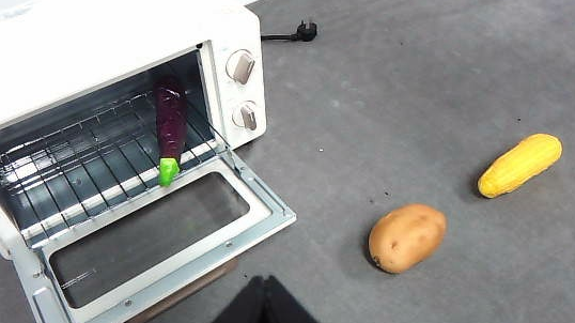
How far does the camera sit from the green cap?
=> 538 millimetres.
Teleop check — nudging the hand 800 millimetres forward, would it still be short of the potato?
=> Nope.
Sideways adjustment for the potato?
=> Right: 155 millimetres.
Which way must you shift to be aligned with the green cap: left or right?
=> Left.
